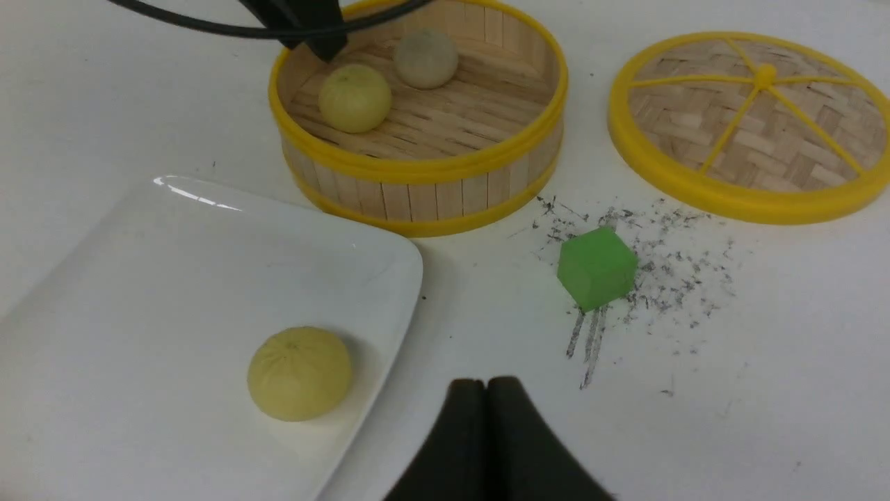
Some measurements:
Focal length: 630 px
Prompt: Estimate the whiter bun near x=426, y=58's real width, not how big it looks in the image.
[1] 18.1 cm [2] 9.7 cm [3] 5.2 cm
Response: 3

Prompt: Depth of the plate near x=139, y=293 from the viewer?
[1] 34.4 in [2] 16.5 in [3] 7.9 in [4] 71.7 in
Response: 2

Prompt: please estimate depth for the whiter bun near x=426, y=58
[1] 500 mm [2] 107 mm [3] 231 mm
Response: 1

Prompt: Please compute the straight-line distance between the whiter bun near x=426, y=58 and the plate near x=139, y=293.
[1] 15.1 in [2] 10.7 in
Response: 2

